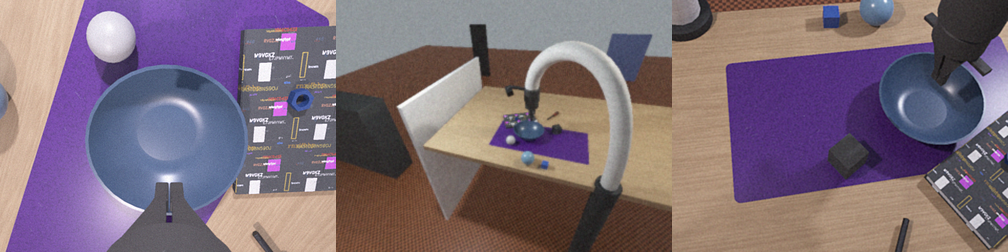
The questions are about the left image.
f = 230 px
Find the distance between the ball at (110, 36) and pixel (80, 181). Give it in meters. Approximately 0.174 m.
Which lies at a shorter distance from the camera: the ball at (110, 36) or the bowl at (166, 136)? That's the ball.
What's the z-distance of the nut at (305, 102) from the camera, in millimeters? Its depth is about 232 mm.
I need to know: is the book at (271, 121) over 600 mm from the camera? No
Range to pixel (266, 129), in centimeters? Approximately 24.5 cm.
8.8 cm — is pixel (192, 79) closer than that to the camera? No
